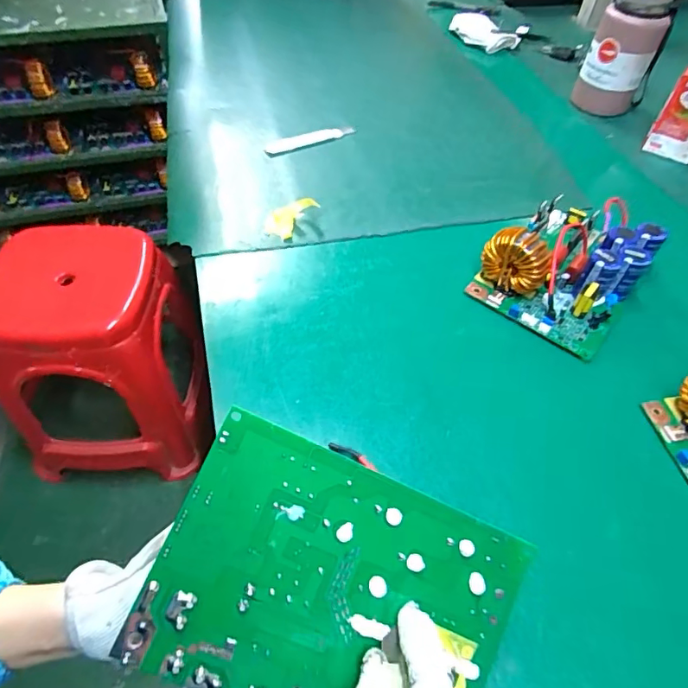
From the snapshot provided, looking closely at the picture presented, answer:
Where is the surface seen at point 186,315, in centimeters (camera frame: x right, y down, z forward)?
(-33.7, -6.1, 105.7)

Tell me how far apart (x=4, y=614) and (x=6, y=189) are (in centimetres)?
114.8

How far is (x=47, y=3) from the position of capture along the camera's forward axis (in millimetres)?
1098

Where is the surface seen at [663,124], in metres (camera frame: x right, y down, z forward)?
(0.458, -0.316, 0.722)

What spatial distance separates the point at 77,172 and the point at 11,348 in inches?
21.74

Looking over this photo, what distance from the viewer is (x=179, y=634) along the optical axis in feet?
0.849

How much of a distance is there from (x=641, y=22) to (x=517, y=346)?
0.584 m

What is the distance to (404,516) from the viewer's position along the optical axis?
29.0cm

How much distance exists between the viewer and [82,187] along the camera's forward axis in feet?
3.910

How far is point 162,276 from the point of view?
1.014 m

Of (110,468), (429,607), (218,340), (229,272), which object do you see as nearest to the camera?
(429,607)

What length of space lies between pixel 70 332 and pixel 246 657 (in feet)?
2.298

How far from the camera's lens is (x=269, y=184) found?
2.091ft

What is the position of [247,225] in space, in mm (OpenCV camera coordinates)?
(-113, -139, 578)

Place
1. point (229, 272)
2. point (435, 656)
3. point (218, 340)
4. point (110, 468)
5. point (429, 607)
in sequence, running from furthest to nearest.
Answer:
point (110, 468) → point (229, 272) → point (218, 340) → point (429, 607) → point (435, 656)

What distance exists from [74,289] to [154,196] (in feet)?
1.607

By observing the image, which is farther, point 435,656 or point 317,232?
point 317,232

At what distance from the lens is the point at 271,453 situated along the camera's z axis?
0.901 feet

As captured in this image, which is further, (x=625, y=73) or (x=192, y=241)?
(x=625, y=73)

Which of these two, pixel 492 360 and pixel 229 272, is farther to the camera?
pixel 229 272

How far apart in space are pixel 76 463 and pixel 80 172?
0.675 m

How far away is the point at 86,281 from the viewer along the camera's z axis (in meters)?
0.883

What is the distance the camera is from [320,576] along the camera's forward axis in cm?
27.6
